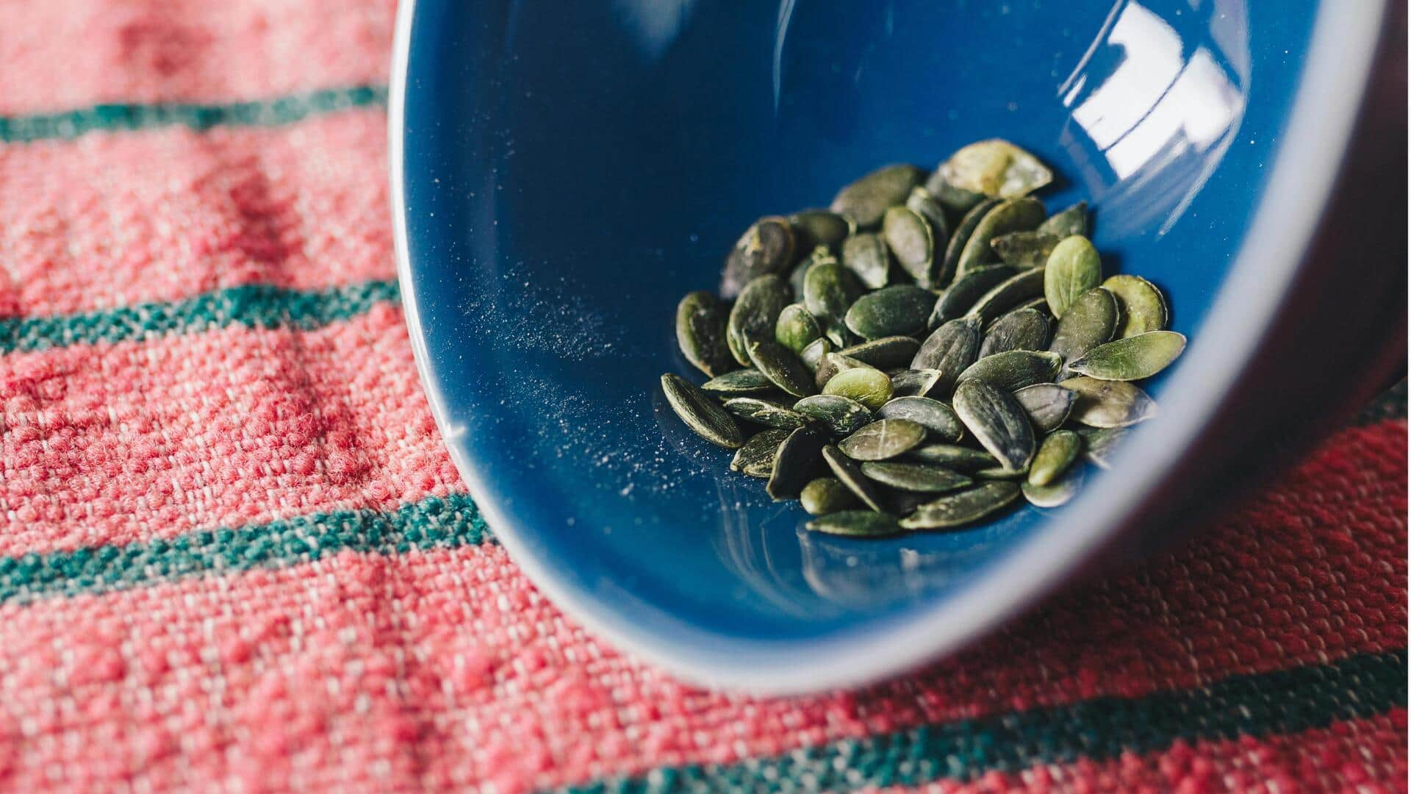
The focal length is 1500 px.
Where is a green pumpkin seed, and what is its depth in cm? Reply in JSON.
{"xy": [963, 506], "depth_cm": 14.9}
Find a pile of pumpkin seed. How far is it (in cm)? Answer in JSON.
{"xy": [920, 348], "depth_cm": 16.9}
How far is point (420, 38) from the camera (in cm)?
17.6
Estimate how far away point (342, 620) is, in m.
0.151
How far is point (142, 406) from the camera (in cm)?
17.7
